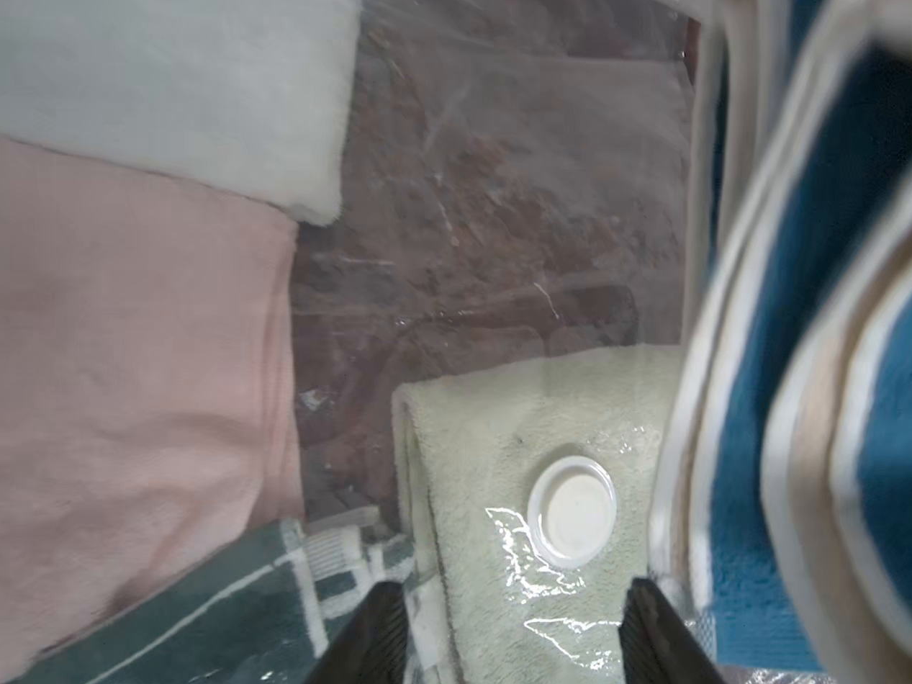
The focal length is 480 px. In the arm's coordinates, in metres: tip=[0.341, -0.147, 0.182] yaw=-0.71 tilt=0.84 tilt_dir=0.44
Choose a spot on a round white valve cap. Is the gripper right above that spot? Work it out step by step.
Round white valve cap: pixel (572, 511)
Going straight down, the gripper lands at: (379, 531)
Gap right in the image ≈ 0.106 m
Gap up in the image ≈ 0.005 m
Image right, in the arm's axes = (cos(yaw), sin(yaw)) = (cos(-0.71), sin(-0.71)) = (0.758, -0.652)
Image up, in the arm's axes = (-sin(yaw), cos(yaw)) = (0.652, 0.758)
Move = gap right * image right + gap up * image up = 0.106 * (0.758, -0.652) + 0.005 * (0.652, 0.758) = (0.084, -0.065) m
New position = tip + move = (0.341, -0.147) + (0.084, -0.065) = (0.425, -0.212) m
Distance to move = sqrt(0.084^2 + (-0.065)^2) = 0.106 m
Lined up (within 0.02 m)? 0.106 >= 0.02, so no
